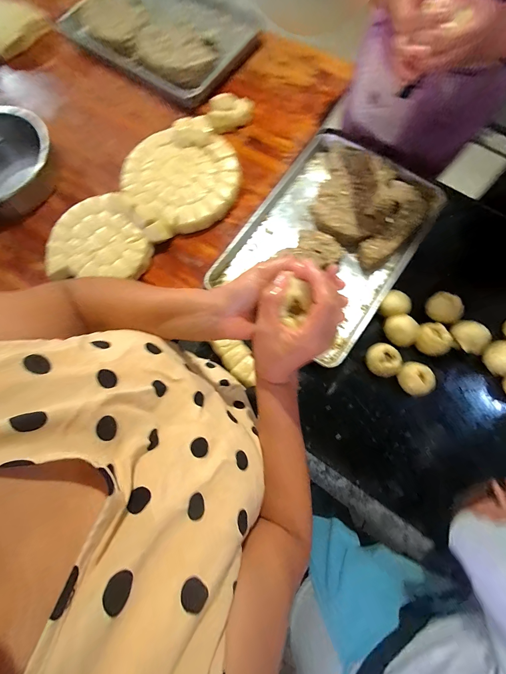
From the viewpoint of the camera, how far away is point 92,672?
13.6cm

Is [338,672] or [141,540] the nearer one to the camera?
[141,540]

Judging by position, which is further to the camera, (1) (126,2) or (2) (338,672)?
(1) (126,2)

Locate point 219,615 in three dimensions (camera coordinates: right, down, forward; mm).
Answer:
(-22, 187, 181)

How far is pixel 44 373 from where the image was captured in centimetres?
21.1

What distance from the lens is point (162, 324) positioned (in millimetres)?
318

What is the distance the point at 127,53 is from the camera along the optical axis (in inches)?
35.24

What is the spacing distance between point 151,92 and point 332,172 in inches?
25.27

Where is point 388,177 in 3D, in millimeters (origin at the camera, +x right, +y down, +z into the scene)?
(371, -438, 737)

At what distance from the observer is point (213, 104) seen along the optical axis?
0.82 m

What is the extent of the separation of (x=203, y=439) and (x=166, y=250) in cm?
62.9

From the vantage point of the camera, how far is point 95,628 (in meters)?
0.15

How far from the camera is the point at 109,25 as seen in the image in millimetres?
912

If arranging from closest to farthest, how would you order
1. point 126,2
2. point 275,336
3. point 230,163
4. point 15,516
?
point 15,516 → point 275,336 → point 230,163 → point 126,2

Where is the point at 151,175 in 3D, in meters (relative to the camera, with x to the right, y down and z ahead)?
(-0.284, -0.454, 0.757)

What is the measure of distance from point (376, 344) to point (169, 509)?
0.59 m

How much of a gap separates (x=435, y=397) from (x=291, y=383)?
1.690ft

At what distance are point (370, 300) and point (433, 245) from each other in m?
0.40

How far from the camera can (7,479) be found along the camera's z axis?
16.9cm

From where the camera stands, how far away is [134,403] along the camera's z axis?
0.816ft

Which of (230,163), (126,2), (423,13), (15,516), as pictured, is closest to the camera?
(15,516)

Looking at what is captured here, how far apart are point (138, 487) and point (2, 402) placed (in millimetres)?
114
